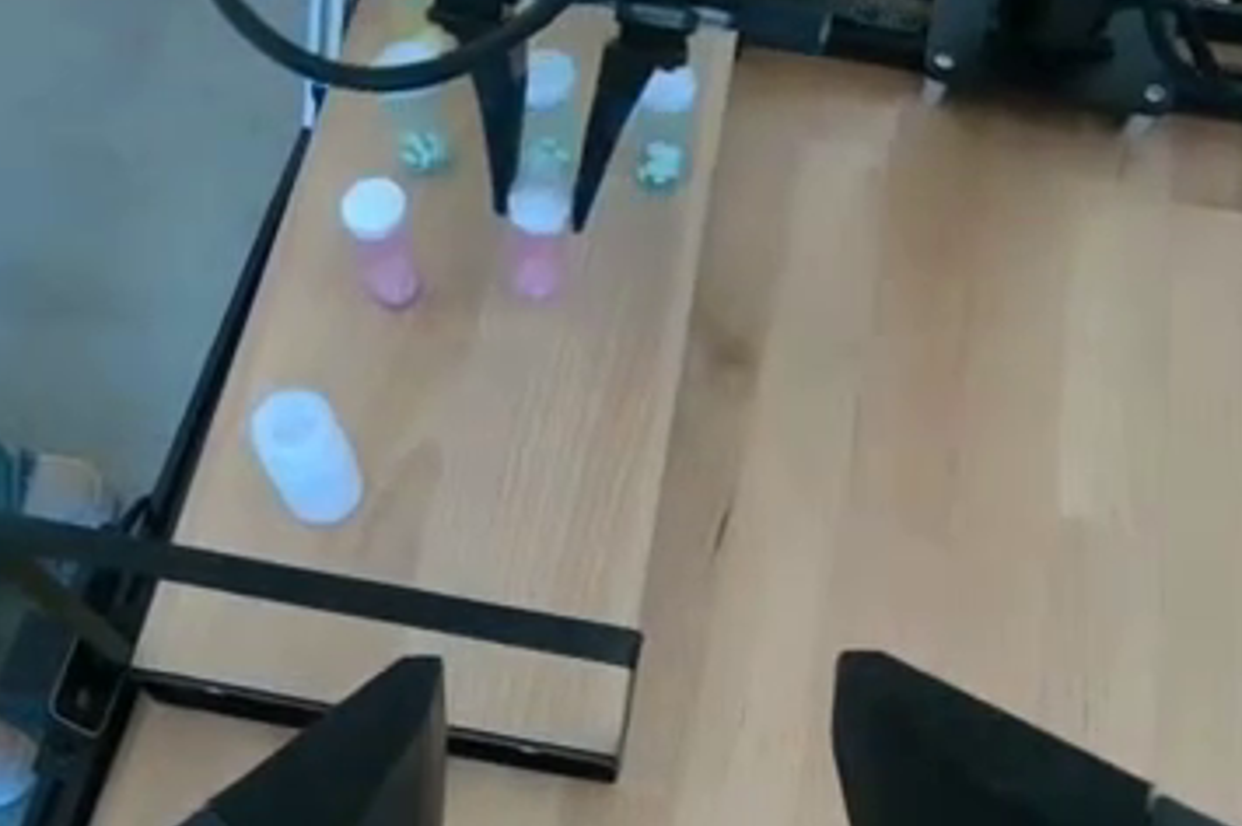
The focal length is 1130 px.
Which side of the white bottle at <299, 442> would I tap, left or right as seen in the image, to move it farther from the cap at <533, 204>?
Right.
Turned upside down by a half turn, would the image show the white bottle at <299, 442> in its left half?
No.
